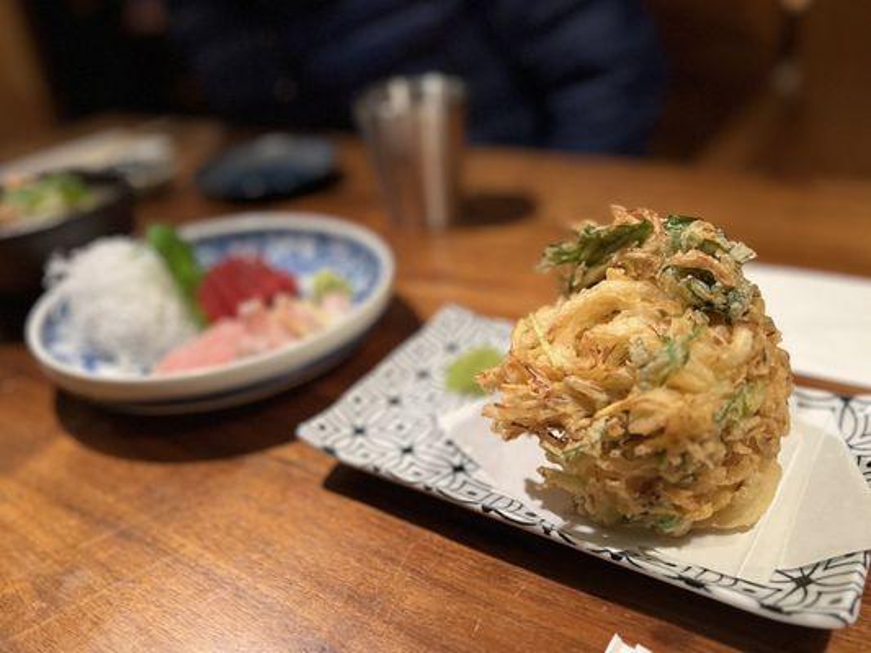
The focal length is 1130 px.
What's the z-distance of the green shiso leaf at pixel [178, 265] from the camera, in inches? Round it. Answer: 22 inches
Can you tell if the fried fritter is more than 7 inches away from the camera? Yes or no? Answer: Yes
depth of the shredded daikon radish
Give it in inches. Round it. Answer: 22 inches
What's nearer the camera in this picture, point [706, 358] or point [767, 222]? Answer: Point [706, 358]
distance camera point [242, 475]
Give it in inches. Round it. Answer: 18 inches
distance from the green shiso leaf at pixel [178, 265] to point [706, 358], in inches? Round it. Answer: 12 inches
